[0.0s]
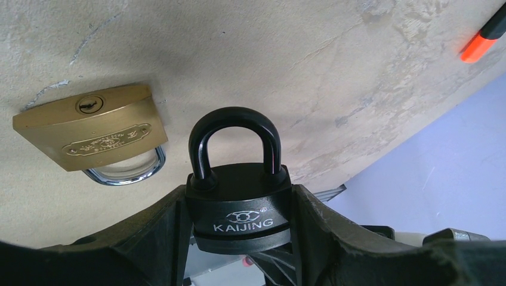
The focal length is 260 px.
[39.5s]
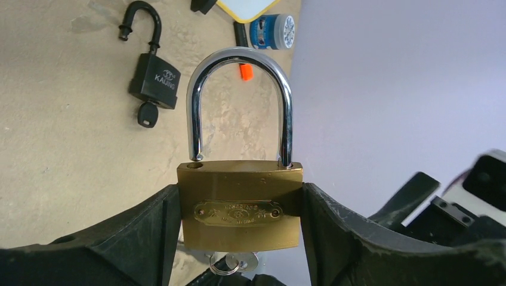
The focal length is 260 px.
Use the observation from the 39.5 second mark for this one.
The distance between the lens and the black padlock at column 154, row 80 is 280 millimetres.
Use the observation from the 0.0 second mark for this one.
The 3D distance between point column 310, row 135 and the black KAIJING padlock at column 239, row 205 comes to 226 millimetres.
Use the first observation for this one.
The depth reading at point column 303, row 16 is 160 millimetres.
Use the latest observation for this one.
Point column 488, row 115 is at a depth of 572 millimetres.
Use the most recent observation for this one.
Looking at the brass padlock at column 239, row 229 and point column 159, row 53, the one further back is point column 159, row 53.
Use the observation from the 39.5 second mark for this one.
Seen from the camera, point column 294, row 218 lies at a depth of 142 millimetres.
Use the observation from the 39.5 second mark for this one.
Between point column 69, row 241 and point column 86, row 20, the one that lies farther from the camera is point column 86, row 20.
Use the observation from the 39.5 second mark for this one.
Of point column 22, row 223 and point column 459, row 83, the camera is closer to point column 22, row 223.
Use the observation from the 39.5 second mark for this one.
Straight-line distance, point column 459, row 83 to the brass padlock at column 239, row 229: 690 millimetres.
